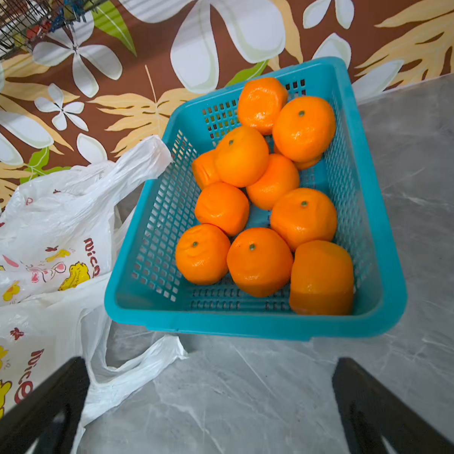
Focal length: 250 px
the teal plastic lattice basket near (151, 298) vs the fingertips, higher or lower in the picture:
higher
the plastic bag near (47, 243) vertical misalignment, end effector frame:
down by 11.9 cm
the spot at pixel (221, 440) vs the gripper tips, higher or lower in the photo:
lower
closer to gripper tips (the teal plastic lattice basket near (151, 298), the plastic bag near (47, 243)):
the teal plastic lattice basket
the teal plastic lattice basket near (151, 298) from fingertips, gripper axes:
left by 7.0 cm; down by 11.7 cm; forward by 17.1 cm
